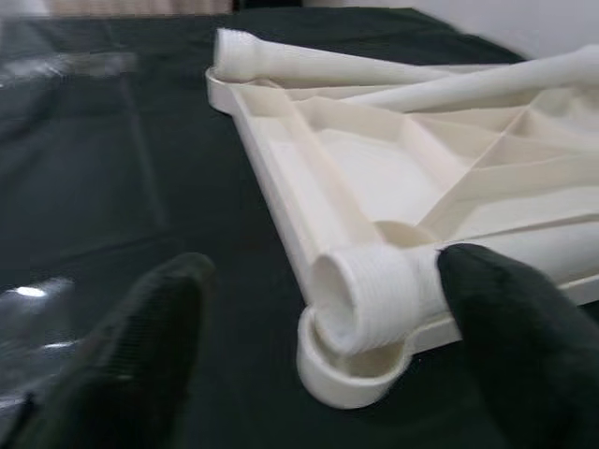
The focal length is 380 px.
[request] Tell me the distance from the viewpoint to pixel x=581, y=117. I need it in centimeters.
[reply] 47.8 cm
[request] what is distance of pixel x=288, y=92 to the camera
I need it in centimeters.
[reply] 39.7 cm
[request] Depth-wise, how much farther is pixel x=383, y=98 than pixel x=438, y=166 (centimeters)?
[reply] 6.1 cm
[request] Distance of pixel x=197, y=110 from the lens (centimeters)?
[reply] 41.6 cm
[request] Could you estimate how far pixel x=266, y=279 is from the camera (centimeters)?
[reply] 26.6 cm
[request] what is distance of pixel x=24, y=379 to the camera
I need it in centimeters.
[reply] 20.6 cm
